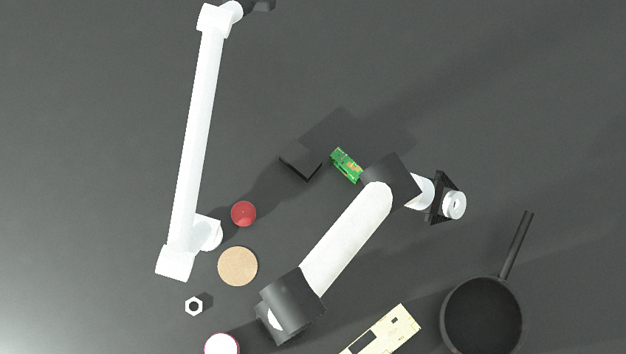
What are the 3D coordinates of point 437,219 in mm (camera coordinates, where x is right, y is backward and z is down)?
(279, -2990, 95)

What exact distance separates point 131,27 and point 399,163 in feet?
2.67

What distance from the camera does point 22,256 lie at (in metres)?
3.15

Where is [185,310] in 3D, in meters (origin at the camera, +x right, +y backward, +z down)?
(-0.298, -3.124, 0.313)

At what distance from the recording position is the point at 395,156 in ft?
9.31

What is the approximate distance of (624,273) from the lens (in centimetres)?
318.5

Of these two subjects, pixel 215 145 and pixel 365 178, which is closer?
pixel 365 178

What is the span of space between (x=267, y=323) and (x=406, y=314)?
1.068 feet

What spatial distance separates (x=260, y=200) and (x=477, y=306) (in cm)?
57.3

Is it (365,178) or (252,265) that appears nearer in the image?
(365,178)

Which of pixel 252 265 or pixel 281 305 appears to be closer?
pixel 281 305

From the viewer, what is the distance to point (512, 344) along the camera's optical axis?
10.292 ft

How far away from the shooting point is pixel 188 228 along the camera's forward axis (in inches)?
104.02

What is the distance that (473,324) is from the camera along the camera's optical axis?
3154 millimetres

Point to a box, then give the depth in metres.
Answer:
(345, 164), 3.136 metres

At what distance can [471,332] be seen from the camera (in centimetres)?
315.1

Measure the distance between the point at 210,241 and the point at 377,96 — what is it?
0.56 metres

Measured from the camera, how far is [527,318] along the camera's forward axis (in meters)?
3.06
